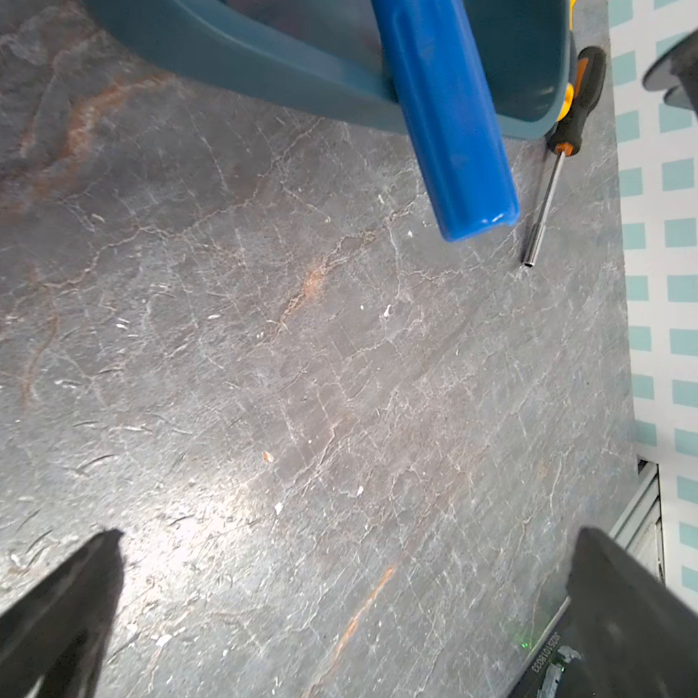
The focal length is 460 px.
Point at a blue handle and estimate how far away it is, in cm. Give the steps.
Pixel: (431, 54)
Endpoints: (392, 78), (478, 51)
Apparent size = √((478 − 392)² + (78 − 51)²) = 90 px
True size ≈ 2.7 cm
Distance from the camera = focal length × true size ÷ apparent size = 460 × 2.7 ÷ 90 = 13.8 cm
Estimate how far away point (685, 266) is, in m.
0.522
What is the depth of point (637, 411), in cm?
60.1
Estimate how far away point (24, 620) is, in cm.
6.9
